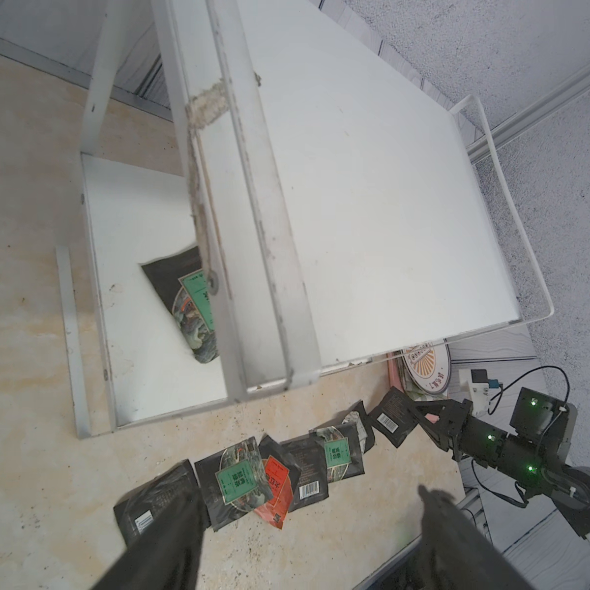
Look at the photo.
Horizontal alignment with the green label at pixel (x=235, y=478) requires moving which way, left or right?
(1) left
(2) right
(1)
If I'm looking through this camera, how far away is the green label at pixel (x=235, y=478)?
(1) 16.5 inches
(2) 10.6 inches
(1)
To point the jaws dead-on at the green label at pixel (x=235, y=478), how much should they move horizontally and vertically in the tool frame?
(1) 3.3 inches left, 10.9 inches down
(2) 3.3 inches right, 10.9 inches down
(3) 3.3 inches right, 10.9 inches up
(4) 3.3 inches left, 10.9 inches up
(1)
